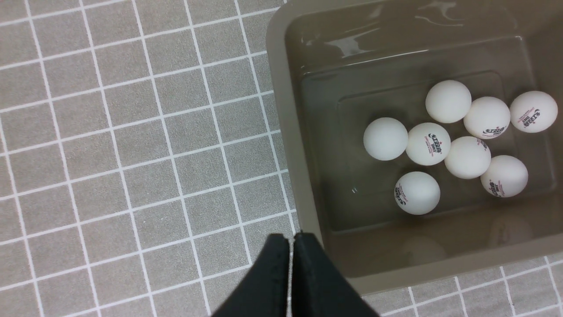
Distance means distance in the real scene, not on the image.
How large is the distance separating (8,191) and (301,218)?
27.6 centimetres

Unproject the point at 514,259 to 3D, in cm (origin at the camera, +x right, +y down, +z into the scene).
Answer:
(17.5, 7.3, 30.3)

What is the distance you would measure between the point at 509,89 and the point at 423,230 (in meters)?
0.18

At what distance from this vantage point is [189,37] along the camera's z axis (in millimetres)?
388

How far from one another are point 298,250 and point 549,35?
41.0 centimetres

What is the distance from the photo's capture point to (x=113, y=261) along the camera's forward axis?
366mm

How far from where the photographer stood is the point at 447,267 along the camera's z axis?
11.66 inches

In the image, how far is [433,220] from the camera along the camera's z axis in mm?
389

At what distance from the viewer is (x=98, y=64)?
378 mm

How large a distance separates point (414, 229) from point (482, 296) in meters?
0.11

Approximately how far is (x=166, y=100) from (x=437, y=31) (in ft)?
0.87

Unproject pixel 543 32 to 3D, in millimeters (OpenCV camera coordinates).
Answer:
(257, -130, 394)

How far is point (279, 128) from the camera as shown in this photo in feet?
1.27

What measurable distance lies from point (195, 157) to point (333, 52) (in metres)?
0.17

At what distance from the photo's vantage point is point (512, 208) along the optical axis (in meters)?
0.38

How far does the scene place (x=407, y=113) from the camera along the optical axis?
15.79 inches

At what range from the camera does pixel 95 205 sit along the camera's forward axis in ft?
1.21

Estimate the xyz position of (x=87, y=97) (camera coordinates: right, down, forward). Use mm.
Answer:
(-185, -62, 374)
